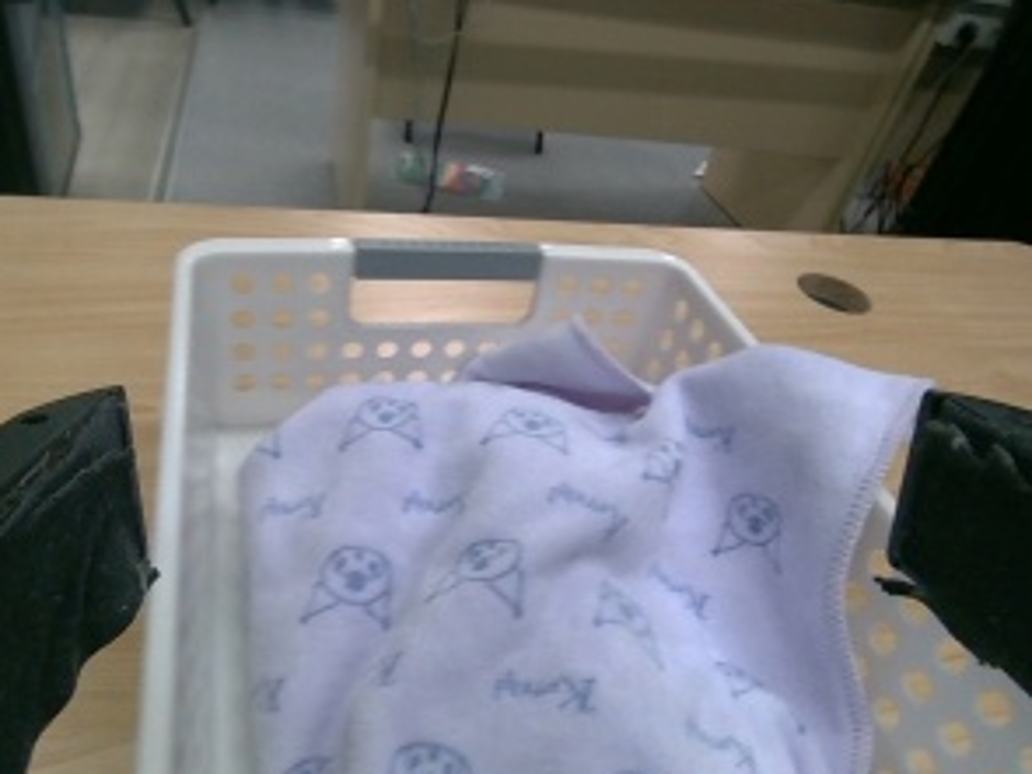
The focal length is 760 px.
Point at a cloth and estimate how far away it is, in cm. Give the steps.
Pixel: (554, 537)
Edge pixels: (250, 574), (844, 574)
Span in the image = 844 - 250 = 594 px
Real span ~ 18.3 cm
Depth = focal length * real span / span in the image = 760 * 18.3 / 594 = 23.4 cm
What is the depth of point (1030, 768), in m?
0.187
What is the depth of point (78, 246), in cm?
42.2
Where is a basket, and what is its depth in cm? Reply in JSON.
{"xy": [981, 761], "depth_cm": 19.9}
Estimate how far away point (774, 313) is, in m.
0.474
